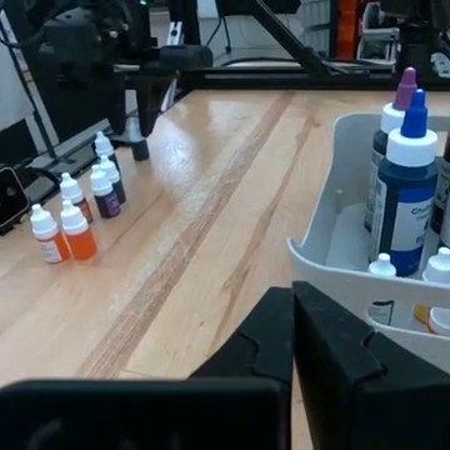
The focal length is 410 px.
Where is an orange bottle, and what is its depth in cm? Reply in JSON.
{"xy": [79, 233], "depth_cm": 31.3}
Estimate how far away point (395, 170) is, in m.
0.229
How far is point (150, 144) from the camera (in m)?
0.518
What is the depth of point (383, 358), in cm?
6.5
